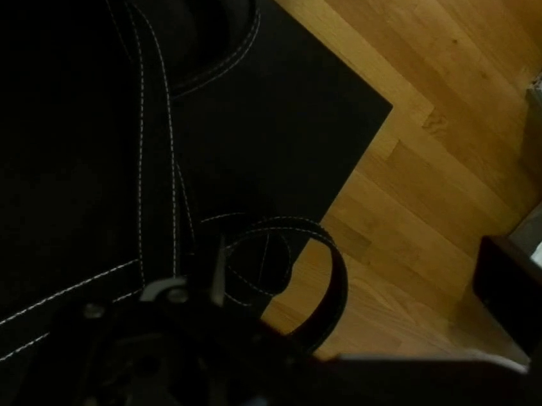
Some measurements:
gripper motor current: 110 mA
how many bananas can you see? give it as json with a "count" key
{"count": 0}
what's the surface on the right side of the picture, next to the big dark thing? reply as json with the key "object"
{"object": "wooden floor"}
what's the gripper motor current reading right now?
the gripper motor current is 110 mA.
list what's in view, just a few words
black fabric with white stitching, straps, wood floor, part of the gripper
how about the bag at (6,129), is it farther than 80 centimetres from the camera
Nope.
